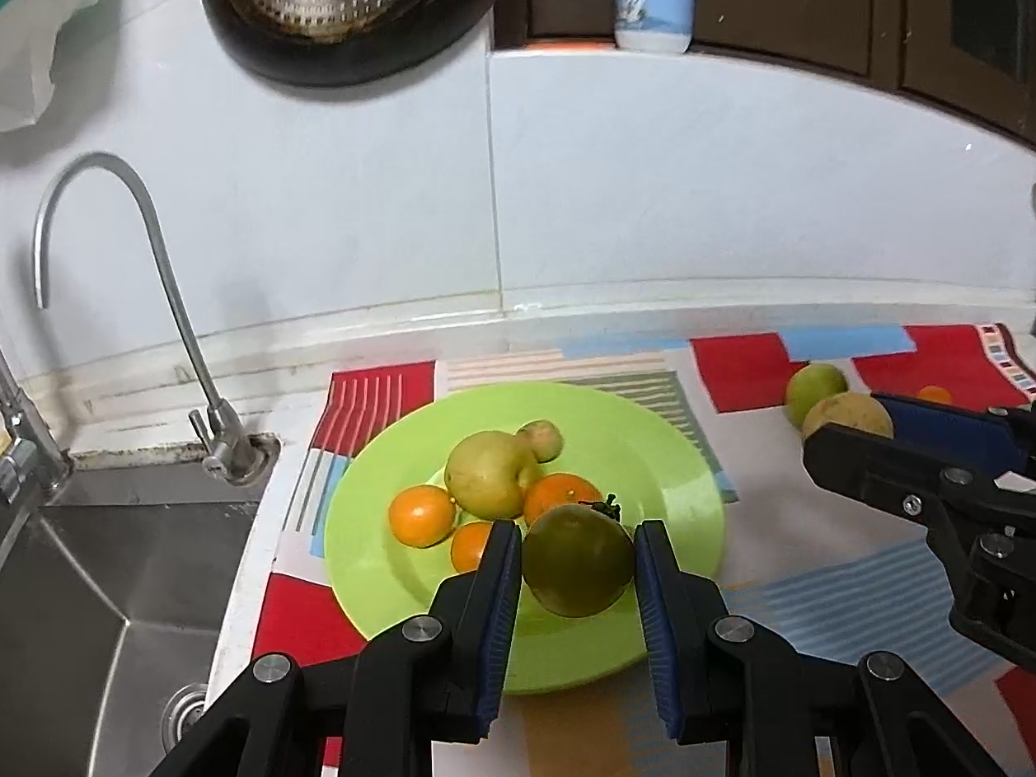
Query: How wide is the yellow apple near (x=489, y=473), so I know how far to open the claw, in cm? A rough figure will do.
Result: 4 centimetres
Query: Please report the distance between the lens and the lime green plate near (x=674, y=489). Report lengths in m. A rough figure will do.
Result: 0.28 metres
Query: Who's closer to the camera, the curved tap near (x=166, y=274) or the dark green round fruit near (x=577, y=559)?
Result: The dark green round fruit
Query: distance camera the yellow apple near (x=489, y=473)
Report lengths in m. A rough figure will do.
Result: 0.26 metres
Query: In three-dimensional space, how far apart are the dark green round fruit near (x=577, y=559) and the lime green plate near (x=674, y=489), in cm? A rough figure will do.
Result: 18 centimetres
